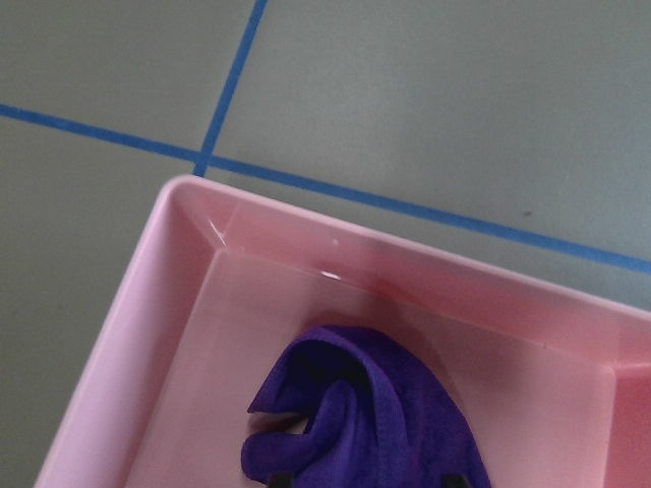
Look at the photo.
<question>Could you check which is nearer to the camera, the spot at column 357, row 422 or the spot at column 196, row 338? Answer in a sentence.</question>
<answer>The spot at column 357, row 422 is in front.</answer>
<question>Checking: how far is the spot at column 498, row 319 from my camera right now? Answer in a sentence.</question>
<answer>The depth is 0.321 m.</answer>
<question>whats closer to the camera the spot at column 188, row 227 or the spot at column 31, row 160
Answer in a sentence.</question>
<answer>That would be the spot at column 188, row 227.</answer>
